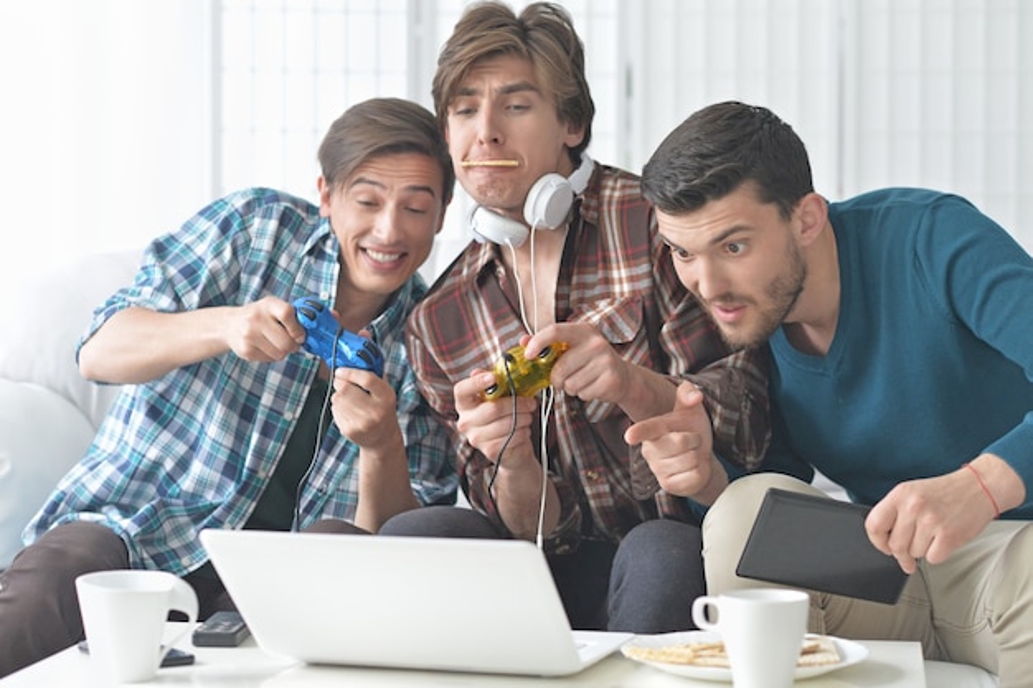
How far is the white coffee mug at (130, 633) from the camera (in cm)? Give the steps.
Opposite edges: (81, 616), (198, 616)
Physical span ≈ 10.9 cm
Apparent span = 198 - 81 = 117 px
Focal length ≈ 2280 px
Depth = focal length · physical span / apparent span = 2280 · 10.9 / 117 = 212.4 cm
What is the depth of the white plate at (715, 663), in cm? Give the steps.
Opposite edges: (621, 653), (866, 660)
Physical span ≈ 22.6 cm
Apparent span = √((866 - 621)² + (660 - 653)²) = 245 px
Depth = focal length · physical span / apparent span = 2280 · 22.6 / 245 = 210.3 cm
